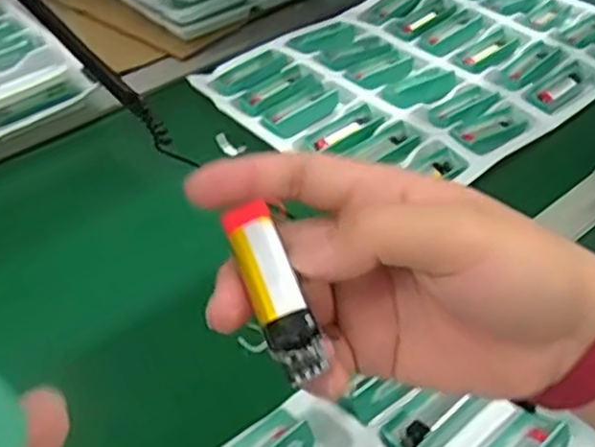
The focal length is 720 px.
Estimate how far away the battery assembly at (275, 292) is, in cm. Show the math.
Edge pixels: (239, 206), (311, 380)
Real size ≈ 6.5 cm
Apparent size = sqrt((311 - 239)^2 + (380 - 206)^2) = 188 px
Depth = focal length * real size / apparent size = 720 * 6.5 / 188 = 24.9 cm
